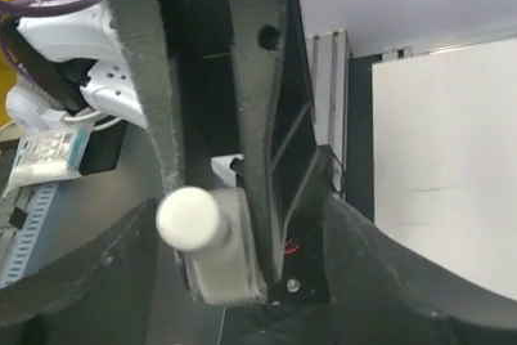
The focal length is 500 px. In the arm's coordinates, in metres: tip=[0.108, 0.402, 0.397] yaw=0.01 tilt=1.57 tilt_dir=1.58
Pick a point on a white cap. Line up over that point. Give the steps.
White cap: pixel (190, 223)
Going straight down, the gripper lands at: (249, 221)
Gap right in the picture ~ -0.012 m
Gap up in the picture ~ -0.006 m
Picture right, in the arm's axes = (cos(yaw), sin(yaw)) = (cos(0.01), sin(0.01)) = (1.000, 0.010)
Picture up, in the arm's axes = (-sin(yaw), cos(yaw)) = (-0.010, 1.000)
Move = gap right * picture right + gap up * picture up = -0.012 * (1.000, 0.010) + (-0.006) * (-0.010, 1.000) = (-0.012, -0.006) m
Target = tip + move = (0.108, 0.402) + (-0.012, -0.006) = (0.096, 0.396) m
Length of the move = sqrt((-0.012)**2 + (-0.006)**2) = 0.013 m
Already lined up (within 0.02 m)? 0.013 < 0.02, so yes
